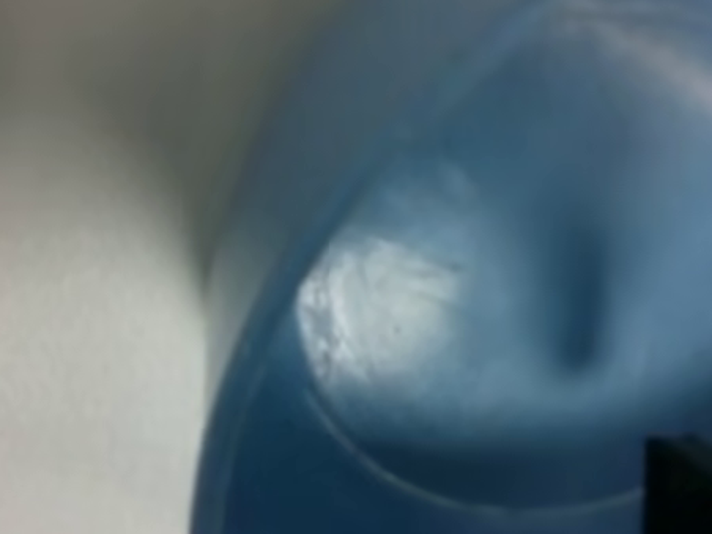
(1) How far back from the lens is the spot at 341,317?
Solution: 131 millimetres
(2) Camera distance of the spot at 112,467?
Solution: 134 millimetres
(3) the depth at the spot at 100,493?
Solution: 136 millimetres
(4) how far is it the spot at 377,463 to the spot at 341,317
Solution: 26 millimetres
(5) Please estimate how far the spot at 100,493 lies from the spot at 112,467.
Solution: 5 millimetres
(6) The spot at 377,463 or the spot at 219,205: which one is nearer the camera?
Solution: the spot at 219,205
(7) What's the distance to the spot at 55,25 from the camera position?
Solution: 109 millimetres
